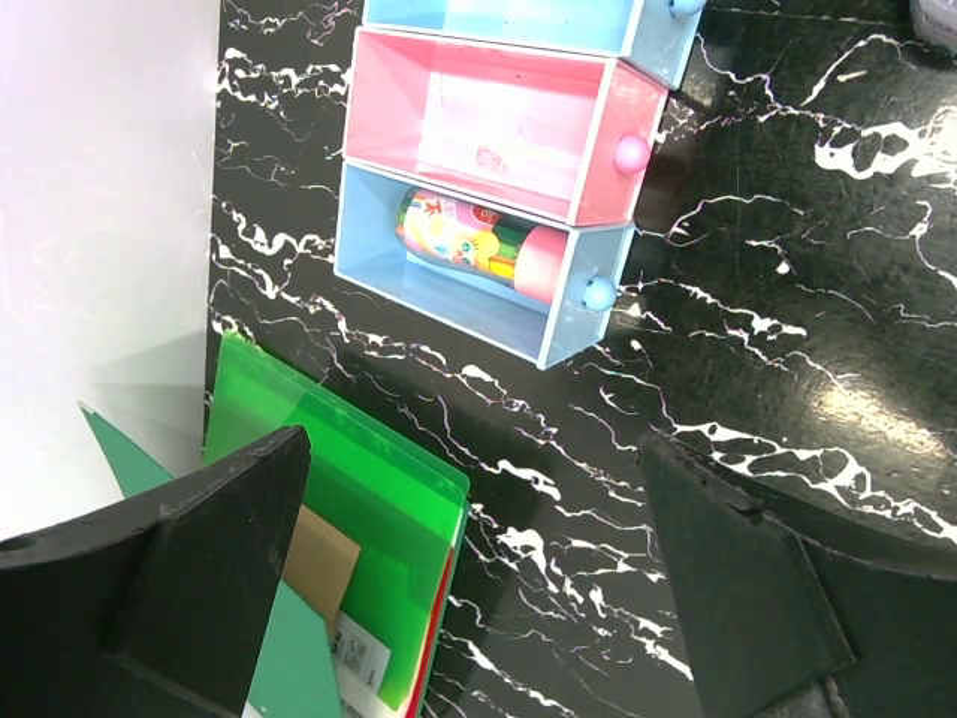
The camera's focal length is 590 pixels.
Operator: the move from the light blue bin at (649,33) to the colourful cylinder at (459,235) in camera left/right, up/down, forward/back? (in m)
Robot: left by 0.089 / down by 0.070 / forward by 0.097
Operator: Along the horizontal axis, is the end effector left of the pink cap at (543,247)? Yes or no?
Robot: yes
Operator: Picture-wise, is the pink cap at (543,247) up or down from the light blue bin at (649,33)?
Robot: down
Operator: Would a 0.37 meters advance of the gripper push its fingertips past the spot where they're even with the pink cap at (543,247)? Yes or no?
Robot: yes
